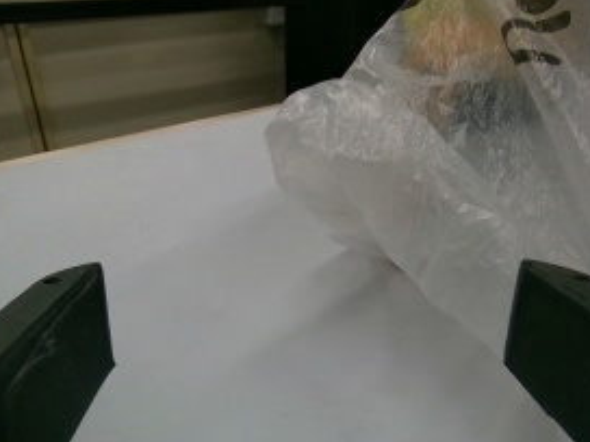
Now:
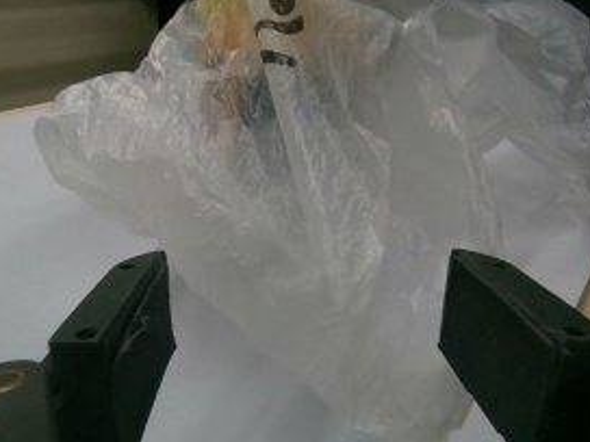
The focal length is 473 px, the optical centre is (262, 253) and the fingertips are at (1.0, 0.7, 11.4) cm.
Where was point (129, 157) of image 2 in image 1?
[375, 157]
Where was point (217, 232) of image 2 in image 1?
[476, 237]
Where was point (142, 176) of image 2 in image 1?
[386, 177]
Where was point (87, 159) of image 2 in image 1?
[327, 159]
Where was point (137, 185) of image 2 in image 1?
[378, 186]
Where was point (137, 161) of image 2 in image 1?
[384, 161]
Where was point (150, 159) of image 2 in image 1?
[399, 160]
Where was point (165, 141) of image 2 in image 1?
[413, 142]
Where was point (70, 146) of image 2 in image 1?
[307, 146]
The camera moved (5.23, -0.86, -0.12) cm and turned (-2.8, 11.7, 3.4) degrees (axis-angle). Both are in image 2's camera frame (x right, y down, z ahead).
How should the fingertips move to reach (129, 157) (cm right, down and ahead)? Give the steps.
Same point in image 1: (375, 157)
Lens distortion: small
Corrected for the turn = (375, 157) rotated by (2.8, -11.7, -3.4) degrees = (271, 132)
Parallax in x = 271 - 129 = 142 px
Pixels from centre = 271 - 262 = 9 px
Depth = (focal length × move right - pixels from centre × move ahead) / parallax = (473 × 5.23 - 9 × (-0.12)) / 142 = (2473.79 - (-1.08)) / 142 = 2474.87 / 142 = 17.4 cm
Right of the camera = (x - centre x) × depth / focal length = (129 - 262) × 17.4 / 473 = -4.9 cm
Down from the camera = (y - centre y) × depth / focal length = (157 - 253) × 17.4 / 473 = -3.5 cm
Offset = (right, down, depth) - fingertips = (-4.9, -3.5, 17.4) - (1.0, 0.7, 11.4) = (-5.9, -4.2, 6.0) cm
Between the fingers? no
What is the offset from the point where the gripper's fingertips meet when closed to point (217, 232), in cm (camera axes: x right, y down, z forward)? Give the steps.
Same point in image 1: (476, 237)
Lens distortion: small
Corrected for the turn = (476, 237) rotated by (2.8, -11.7, -3.4) degrees = (367, 206)
Parallax in x = 367 - 217 = 150 px
Pixels from centre = 367 - 262 = 105 px
Depth = (focal length × move right - pixels from centre × move ahead) / parallax = (473 × 5.23 - 105 × (-0.12)) / 150 = (2473.79 - (-12.6)) / 150 = 2486.39 / 150 = 16.6 cm
Right of the camera = (x - centre x) × depth / focal length = (217 - 262) × 16.6 / 473 = -1.6 cm
Down from the camera = (y - centre y) × depth / focal length = (232 - 253) × 16.6 / 473 = -0.7 cm
Offset = (right, down, depth) - fingertips = (-1.6, -0.7, 16.6) - (1.0, 0.7, 11.4) = (-2.6, -1.4, 5.2) cm
Between the fingers? no
